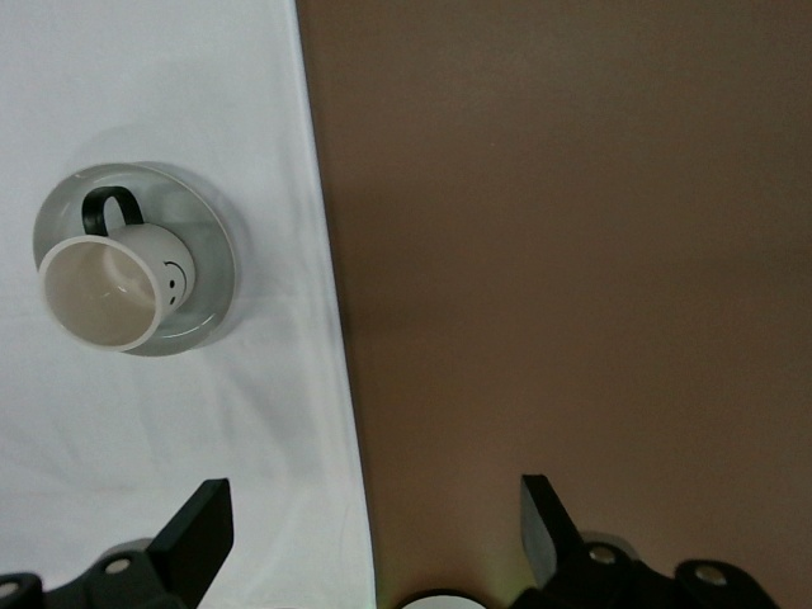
Distance from the fingertips to the handle: 13.4 inches.
